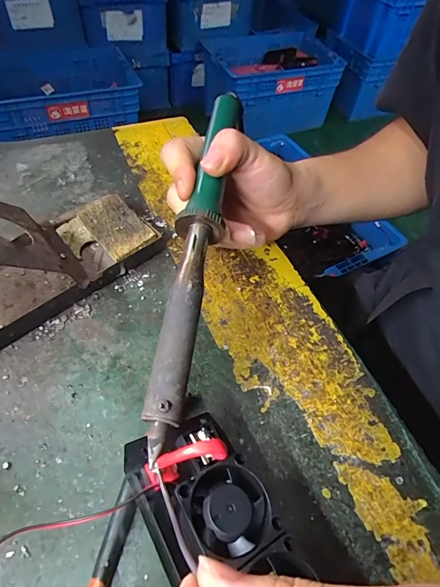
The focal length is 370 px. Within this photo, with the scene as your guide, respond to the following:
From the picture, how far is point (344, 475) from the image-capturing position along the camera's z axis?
215mm

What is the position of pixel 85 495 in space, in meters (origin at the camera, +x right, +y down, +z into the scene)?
(-0.074, 0.111, 0.200)

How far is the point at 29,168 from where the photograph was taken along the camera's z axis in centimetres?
36.8

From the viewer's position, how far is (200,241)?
0.229m

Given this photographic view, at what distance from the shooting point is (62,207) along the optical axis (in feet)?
1.109

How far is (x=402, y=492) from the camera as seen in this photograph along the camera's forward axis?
0.691ft

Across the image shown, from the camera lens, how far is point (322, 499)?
0.678 feet

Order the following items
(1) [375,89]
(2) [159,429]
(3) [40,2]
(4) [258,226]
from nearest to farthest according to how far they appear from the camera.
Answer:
1. (2) [159,429]
2. (4) [258,226]
3. (3) [40,2]
4. (1) [375,89]

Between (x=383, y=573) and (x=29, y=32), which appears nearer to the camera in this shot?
(x=383, y=573)

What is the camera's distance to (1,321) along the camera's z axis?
10.21 inches

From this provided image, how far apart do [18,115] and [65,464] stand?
1.381 m

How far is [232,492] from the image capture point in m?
0.174

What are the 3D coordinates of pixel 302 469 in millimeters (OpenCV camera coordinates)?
(49, 104, 216)

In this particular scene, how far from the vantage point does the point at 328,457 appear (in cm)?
22.0

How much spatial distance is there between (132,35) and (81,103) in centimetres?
45.5

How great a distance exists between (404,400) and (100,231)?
1.046ft

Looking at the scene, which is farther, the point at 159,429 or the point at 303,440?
the point at 303,440

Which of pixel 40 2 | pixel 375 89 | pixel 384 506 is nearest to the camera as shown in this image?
pixel 384 506

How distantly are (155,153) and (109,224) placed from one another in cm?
14.0

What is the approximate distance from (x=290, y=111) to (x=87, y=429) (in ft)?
5.738

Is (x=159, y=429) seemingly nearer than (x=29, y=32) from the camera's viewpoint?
Yes

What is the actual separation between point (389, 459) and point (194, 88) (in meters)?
1.800

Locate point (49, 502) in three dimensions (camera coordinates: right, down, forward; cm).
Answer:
(-9.2, 11.3, 19.8)
